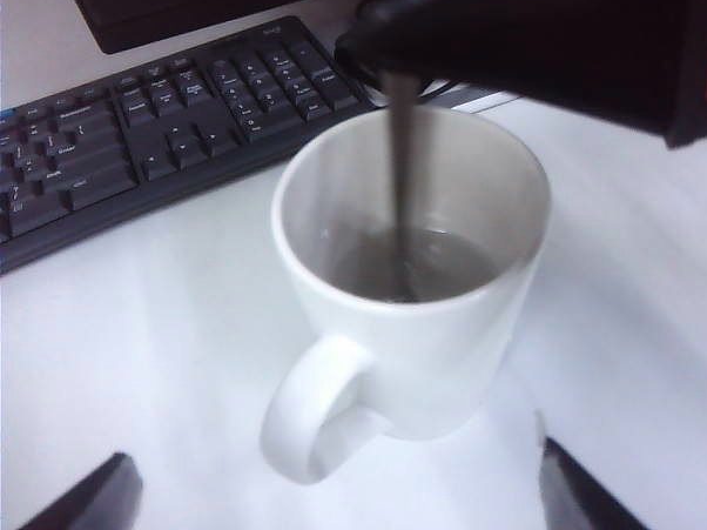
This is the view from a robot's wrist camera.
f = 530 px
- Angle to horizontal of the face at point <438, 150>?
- 84°
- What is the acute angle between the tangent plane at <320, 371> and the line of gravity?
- 79°
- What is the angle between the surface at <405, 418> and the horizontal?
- 86°
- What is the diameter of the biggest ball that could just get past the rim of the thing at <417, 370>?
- 7.7 cm
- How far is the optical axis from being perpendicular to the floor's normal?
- 54°
